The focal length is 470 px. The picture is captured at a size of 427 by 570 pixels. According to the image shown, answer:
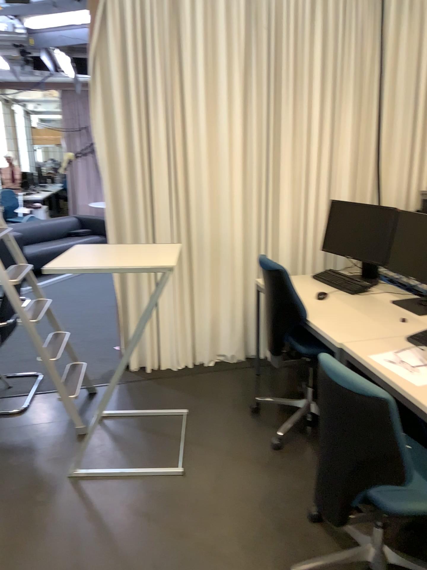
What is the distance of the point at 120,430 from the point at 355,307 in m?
1.53

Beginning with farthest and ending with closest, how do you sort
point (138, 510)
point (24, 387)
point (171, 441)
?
point (24, 387), point (171, 441), point (138, 510)

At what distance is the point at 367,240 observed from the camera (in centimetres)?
301

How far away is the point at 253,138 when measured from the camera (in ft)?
10.8

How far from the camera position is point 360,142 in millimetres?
3512

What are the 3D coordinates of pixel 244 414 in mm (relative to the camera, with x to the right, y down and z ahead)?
(201, 850, 2973)

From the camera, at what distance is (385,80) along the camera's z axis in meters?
3.43

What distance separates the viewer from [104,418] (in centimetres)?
281

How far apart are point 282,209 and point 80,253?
5.43 ft

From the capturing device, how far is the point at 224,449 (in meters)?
2.61

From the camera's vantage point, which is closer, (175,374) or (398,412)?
(398,412)

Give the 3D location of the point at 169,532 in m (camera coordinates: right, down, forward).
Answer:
(-0.19, 1.10, 2.05)

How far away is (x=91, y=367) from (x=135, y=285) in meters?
0.76

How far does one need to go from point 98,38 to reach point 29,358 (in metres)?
2.45

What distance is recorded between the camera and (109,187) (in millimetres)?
3270

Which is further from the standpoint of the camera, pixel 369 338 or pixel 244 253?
pixel 244 253

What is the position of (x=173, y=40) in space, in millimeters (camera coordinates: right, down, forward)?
(-252, -1533, 3043)

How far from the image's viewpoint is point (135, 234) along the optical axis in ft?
11.1

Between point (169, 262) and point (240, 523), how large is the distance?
1215mm

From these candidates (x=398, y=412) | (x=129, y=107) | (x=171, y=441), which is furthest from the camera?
(x=129, y=107)

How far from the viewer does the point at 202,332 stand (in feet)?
11.9

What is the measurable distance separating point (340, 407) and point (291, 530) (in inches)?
33.4

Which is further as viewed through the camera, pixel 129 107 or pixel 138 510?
pixel 129 107
